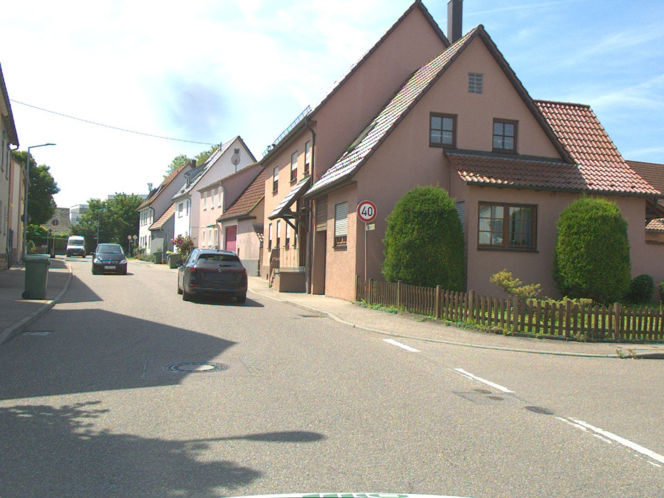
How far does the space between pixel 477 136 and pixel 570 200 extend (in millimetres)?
3310

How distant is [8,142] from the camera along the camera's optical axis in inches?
1305

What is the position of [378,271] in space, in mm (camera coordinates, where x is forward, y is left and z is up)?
(19691, -1367, -634)

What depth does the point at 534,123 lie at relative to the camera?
21.3 metres

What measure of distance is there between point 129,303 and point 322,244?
8.15 metres

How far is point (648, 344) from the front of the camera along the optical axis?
42.1 feet

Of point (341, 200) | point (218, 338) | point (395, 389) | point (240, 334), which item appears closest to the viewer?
point (395, 389)

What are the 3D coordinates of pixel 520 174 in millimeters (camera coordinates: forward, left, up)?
(20028, -5601, 2101)

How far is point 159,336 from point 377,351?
3.79 meters

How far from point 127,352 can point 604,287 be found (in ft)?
42.8

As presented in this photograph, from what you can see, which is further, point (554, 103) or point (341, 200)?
point (554, 103)

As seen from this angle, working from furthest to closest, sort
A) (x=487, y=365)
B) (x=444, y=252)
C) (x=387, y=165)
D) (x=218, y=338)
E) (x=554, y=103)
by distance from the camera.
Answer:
1. (x=554, y=103)
2. (x=387, y=165)
3. (x=444, y=252)
4. (x=218, y=338)
5. (x=487, y=365)

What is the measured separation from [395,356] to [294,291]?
14994mm

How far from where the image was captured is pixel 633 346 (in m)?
12.5

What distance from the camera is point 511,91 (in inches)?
830

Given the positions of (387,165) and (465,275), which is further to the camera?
(387,165)

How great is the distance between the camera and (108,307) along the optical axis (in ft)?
55.0

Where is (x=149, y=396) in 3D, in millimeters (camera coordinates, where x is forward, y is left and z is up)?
(6838, 1871, -1441)

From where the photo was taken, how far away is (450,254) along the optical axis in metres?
17.6

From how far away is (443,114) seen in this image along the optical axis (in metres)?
20.5

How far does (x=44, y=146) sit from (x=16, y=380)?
131 feet

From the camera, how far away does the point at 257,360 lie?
30.5 ft

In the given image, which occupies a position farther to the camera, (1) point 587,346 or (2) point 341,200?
(2) point 341,200
